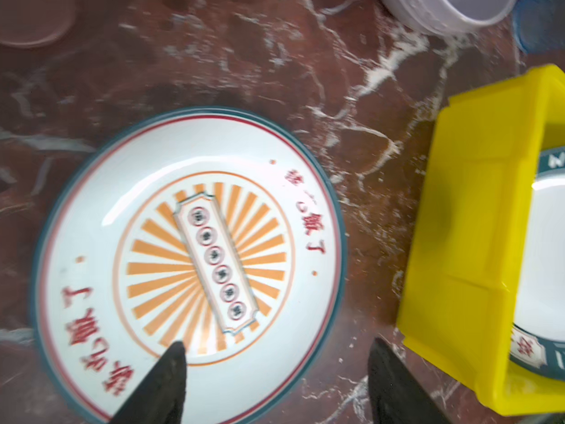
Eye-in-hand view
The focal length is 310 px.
Along the tool's pointing axis, how far past the tip is the sunburst plate at <190, 267>? Roughly is fine.
Answer:
around 100 millimeters
How much lateral travel brings the tool tip in line with the sunburst plate at <190, 267>? Roughly is fine.
Answer:
left by 57 millimeters
